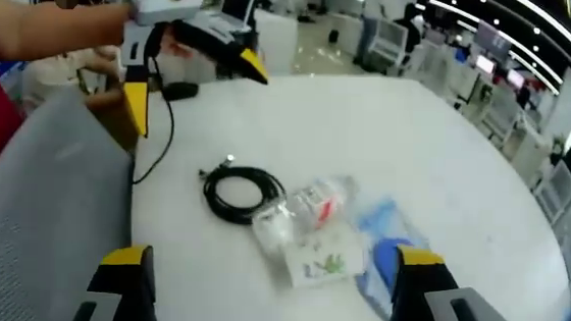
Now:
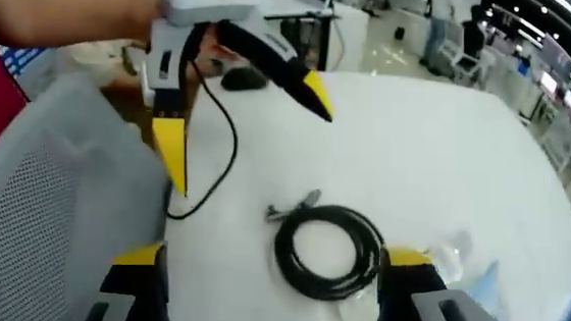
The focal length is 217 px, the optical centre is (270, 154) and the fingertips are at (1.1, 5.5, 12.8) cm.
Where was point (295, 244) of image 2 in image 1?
[217, 191]
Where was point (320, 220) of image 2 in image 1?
[234, 176]
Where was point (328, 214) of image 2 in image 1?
[240, 172]
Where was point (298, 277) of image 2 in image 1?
[222, 211]
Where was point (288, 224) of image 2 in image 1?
[211, 179]
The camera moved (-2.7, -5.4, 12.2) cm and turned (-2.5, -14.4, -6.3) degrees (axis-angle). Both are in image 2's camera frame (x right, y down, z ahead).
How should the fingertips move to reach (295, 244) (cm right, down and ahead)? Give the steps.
Same point in image 1: (217, 191)
Lens distortion: small
Corrected for the turn = (217, 191) rotated by (2.5, 14.4, 6.3) degrees = (270, 177)
Shift in y = 177 - 244 = -67 px
Pixels from centre = 177 - 154 = 23 px
Depth = (focal length × move down - pixels from centre × move ahead) / shift = (217 × (-5.4) - 23 × 12.2) / (-67) = (-1171.8 - 280.6) / (-67) = -1452.4 / (-67) = 21.7 cm
Right of the camera ≈ 2.6 cm
Down from the camera ≈ 9.5 cm
From the fingertips = (right, down, depth) - fingertips = (2.6, 9.5, 21.7) - (1.1, 5.5, 12.8) = (1.5, 4.0, 8.9) cm
Would closing now pinch that exact spot? no
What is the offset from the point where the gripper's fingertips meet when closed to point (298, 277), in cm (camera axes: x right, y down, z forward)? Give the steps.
Same point in image 1: (222, 211)
Lens distortion: too large to triangulate
Depth by eye ≈ 17.0 cm
Right of the camera ≈ 2.5 cm
Down from the camera ≈ 11.0 cm
From the fingertips = (right, down, depth) - fingertips = (2.5, 11.0, 17.0) - (1.1, 5.5, 12.8) = (1.4, 5.5, 4.2) cm
Would closing now pinch that exact spot? no
